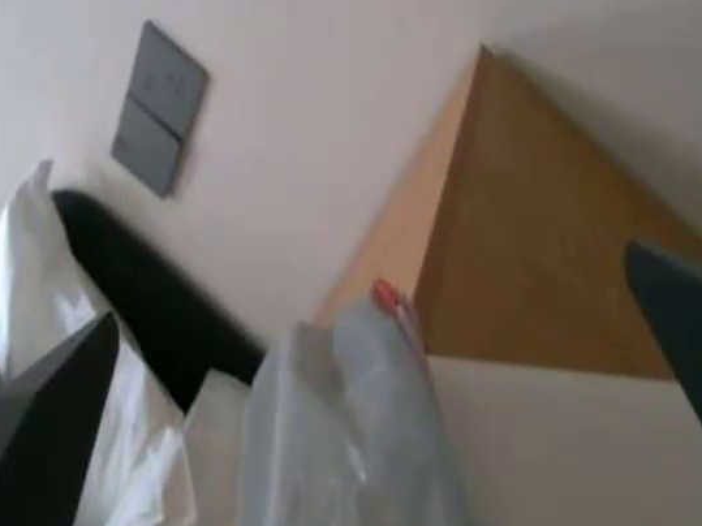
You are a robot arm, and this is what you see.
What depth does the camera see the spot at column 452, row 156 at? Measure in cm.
I'd estimate 48.0 cm.
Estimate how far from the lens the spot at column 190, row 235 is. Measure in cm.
Maybe 86.0 cm.
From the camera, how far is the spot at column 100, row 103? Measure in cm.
80.0 cm, roughly.
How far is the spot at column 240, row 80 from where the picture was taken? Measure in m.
The camera is 0.718 m from the spot at column 240, row 80.
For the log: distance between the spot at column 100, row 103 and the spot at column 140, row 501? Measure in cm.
About 37.5 cm.
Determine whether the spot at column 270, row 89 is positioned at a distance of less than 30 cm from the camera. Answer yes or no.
no
